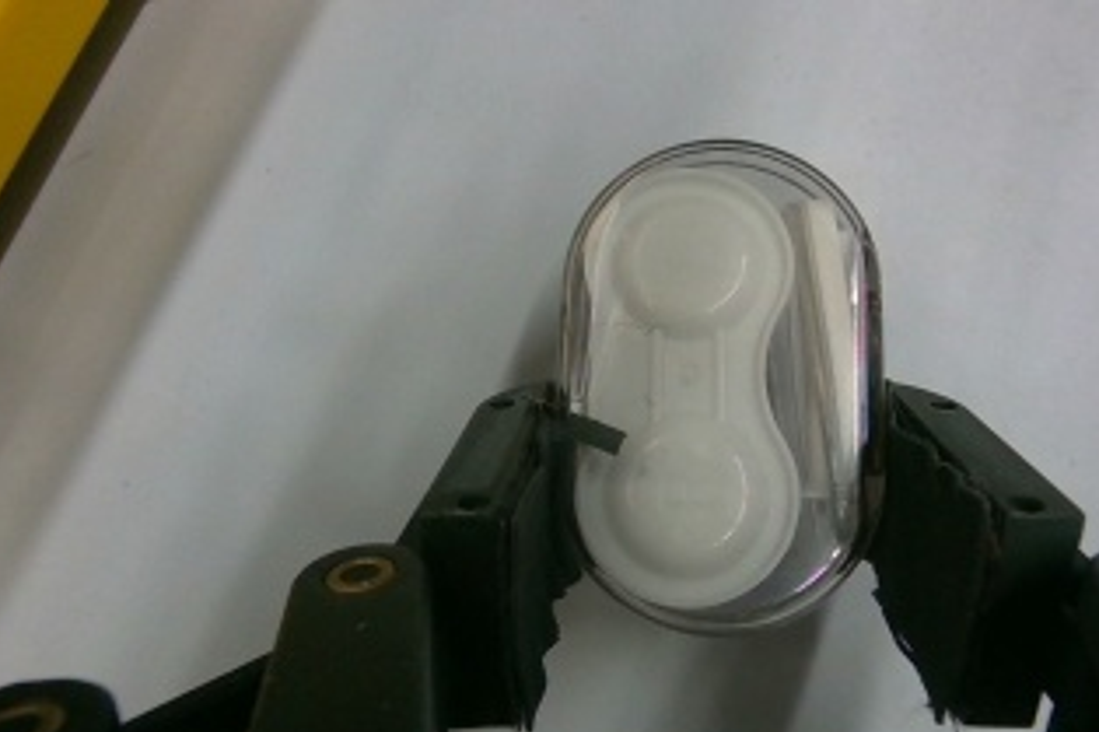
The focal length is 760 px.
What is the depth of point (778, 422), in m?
0.086
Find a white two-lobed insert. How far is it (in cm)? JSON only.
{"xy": [687, 499], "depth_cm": 8.4}
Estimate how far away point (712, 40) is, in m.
0.144
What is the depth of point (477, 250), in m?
0.136
